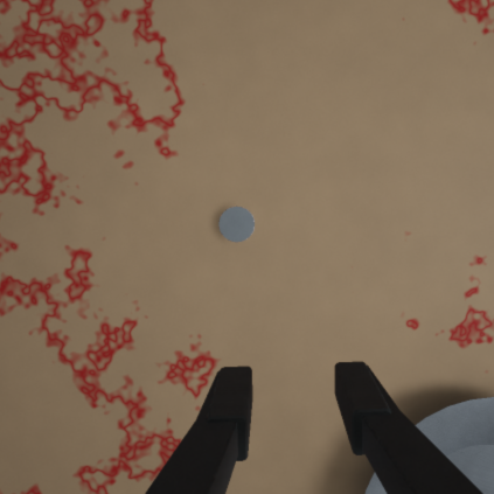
1. How far must the arm move sideways so the gripper is aligned with the coin near (236,224), in centimetres? Return JSON. Count right as positive.
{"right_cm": -3.0}
2. Would you need to slide right to line up with the point at (256,332)? Return JSON.
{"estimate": false}
3. What vertical jog, in the gripper's own frame, puts the fingertips in line with the coin near (236,224), in centimetres? Return JSON. Count down as positive.
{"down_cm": -4.0}
4. Project the fingertip-to-coin near (236,224) vector onto the approach axis: how long is it, in centimetres? Return JSON.
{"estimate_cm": 12.9}
5. Left/right offset of the point at (16,195) with respect to the end effector, in centimetres? Return JSON. Use signs: + is right.
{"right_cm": -16.9}
6. How far is the point at (137,171) displaced sideways from the gripper fingers, in centimetres? Return JSON. Use signs: + is right.
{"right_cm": -9.4}
